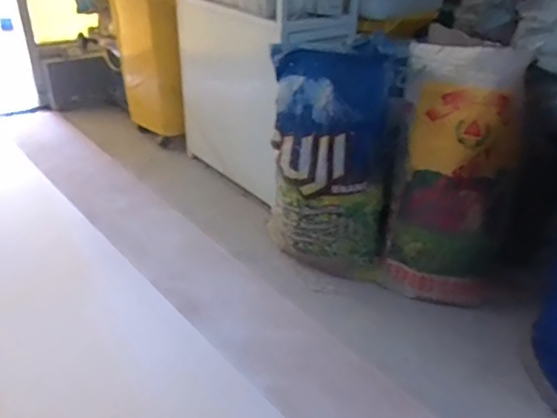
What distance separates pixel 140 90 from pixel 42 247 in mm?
754

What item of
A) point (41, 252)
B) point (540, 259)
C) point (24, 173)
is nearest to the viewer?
point (540, 259)

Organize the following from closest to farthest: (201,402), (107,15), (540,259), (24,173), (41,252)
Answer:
(201,402) < (540,259) < (41,252) < (24,173) < (107,15)

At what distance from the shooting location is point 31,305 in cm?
119.9

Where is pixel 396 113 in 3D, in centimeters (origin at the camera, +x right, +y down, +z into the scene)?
(29.4, -23.6, 123.6)

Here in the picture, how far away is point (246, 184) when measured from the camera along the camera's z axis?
66.01 inches

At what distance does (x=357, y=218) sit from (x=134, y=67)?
43.85 inches

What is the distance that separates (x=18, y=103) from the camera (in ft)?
7.08

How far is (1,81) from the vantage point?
214.9 centimetres

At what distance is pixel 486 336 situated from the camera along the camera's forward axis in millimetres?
1128

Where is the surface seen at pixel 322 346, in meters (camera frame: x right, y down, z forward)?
(0.098, 0.305, 1.114)

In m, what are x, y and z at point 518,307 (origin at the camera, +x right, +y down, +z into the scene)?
(0.549, 0.224, 1.123)

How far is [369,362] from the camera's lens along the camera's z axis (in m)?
1.10

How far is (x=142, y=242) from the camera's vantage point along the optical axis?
1.43 m

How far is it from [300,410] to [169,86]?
4.055 feet

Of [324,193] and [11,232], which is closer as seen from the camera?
[324,193]

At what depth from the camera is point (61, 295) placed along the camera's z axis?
4.059ft

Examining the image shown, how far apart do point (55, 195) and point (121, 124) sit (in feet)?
1.71

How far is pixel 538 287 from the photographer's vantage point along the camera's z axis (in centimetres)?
106.7

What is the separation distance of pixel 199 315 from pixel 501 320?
707 millimetres

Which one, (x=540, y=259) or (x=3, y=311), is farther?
(x=3, y=311)

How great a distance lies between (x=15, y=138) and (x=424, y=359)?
1.57 meters
